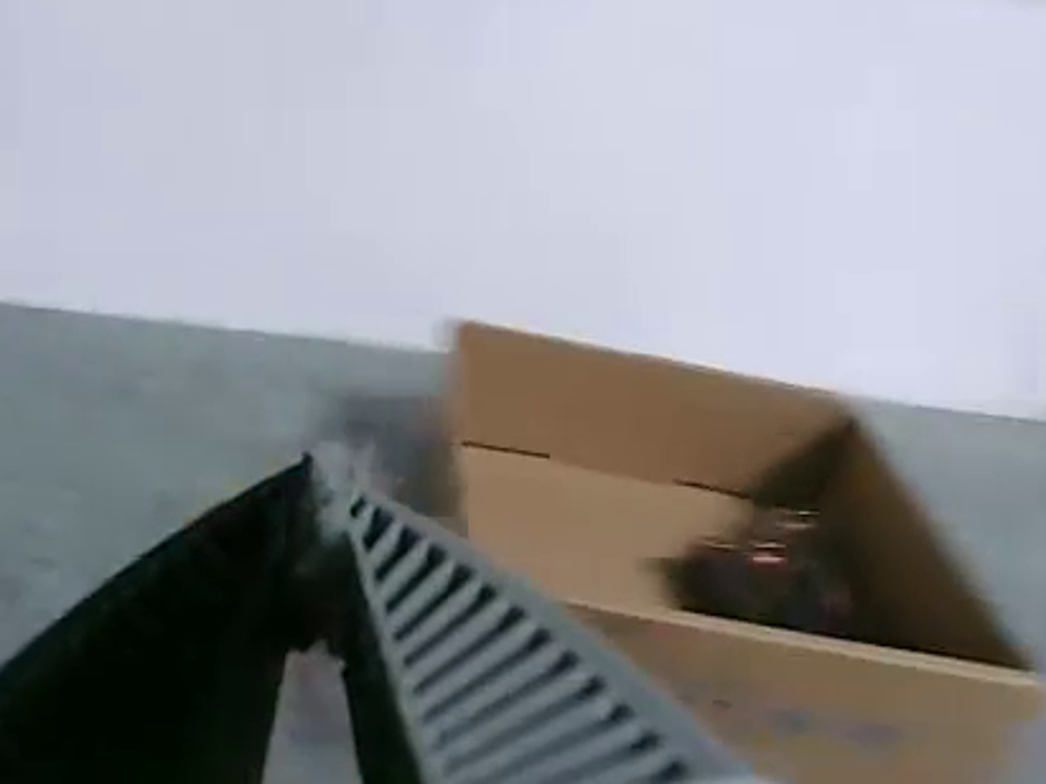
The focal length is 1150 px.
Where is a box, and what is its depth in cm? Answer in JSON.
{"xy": [599, 459], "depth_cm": 43.2}
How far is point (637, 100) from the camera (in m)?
0.459
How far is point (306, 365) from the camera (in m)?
0.466
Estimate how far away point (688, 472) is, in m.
0.435
